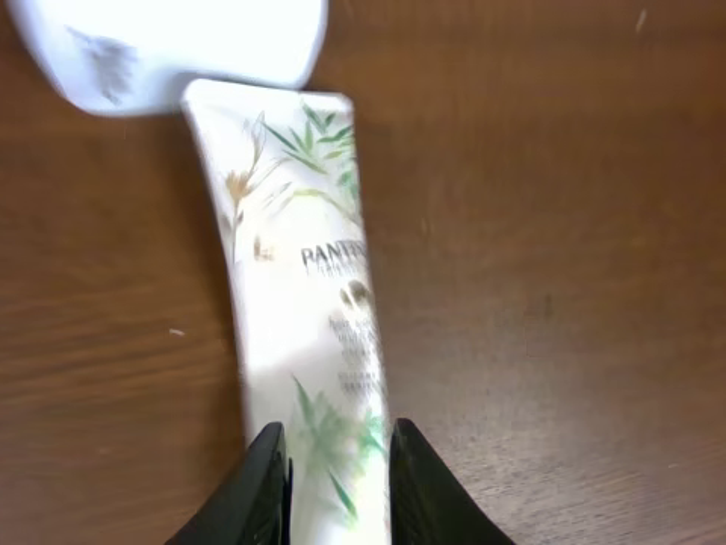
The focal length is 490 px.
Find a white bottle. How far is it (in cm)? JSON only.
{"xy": [121, 52], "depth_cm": 15.5}
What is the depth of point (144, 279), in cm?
19.9
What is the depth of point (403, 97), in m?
0.225
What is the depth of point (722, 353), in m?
0.287
